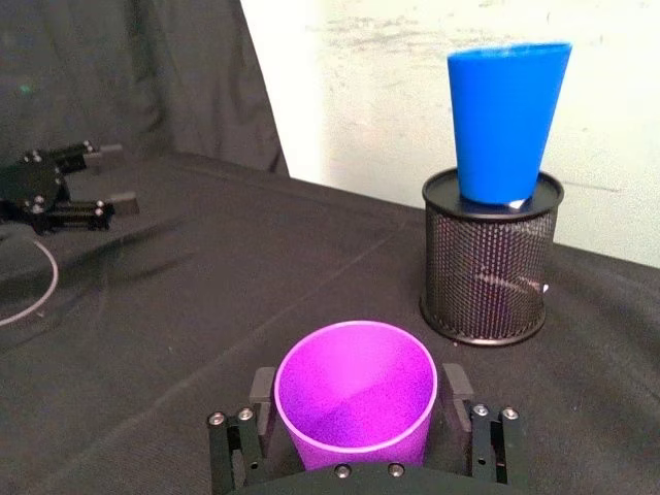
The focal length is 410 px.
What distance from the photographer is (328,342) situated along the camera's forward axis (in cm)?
16.4

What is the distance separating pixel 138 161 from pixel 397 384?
79.3 centimetres

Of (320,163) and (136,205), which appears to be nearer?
(136,205)

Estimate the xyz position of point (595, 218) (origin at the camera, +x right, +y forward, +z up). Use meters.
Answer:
(0.389, 0.588, 0.044)

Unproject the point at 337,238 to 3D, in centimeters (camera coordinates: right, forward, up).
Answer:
(0.9, 43.1, 1.0)

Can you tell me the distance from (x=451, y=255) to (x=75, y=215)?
283mm

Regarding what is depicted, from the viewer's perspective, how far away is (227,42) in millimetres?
808

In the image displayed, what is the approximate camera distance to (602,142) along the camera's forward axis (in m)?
0.540

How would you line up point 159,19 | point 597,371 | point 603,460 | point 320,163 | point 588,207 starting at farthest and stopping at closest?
point 320,163 > point 159,19 > point 588,207 > point 597,371 > point 603,460

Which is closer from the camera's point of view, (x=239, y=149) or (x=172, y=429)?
(x=172, y=429)

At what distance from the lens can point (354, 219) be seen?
0.466m

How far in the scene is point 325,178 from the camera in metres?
1.009

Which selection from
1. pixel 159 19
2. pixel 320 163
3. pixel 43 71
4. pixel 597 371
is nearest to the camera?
pixel 597 371

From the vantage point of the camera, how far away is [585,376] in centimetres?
23.9

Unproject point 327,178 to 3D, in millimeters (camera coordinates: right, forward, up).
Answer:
(-4, 1005, 172)

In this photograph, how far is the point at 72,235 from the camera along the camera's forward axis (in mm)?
515

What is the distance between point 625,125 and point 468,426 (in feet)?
1.796

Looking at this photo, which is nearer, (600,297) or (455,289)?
(455,289)

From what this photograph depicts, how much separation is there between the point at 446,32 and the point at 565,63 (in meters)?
0.497

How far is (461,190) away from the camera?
10.08 inches

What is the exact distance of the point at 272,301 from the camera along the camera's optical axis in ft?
1.134

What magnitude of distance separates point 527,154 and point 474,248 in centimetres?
5.9

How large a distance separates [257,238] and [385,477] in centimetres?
36.9
